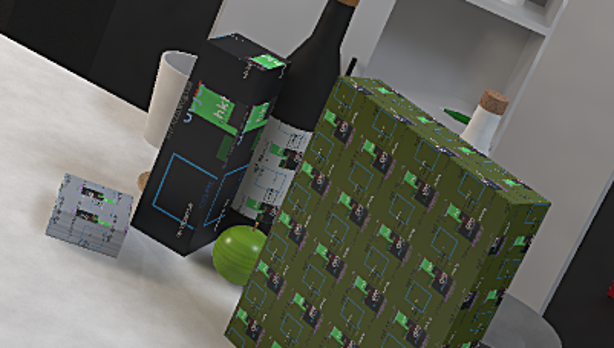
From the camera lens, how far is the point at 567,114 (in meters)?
2.637

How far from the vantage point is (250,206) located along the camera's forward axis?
1.407 meters

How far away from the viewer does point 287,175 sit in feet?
4.579

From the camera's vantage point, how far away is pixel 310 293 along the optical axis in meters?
1.177

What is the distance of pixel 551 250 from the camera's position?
2.620 m

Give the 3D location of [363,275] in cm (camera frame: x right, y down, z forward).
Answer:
(4.8, 8.5, 113.6)

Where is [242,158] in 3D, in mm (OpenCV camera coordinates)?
(-65, -16, 1367)

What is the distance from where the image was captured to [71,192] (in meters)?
1.320

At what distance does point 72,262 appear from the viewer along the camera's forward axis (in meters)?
1.261

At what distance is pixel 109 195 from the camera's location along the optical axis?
1.348 m

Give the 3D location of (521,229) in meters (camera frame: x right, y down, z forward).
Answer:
(0.170, 0.044, 1.064)

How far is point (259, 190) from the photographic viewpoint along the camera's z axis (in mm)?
1400
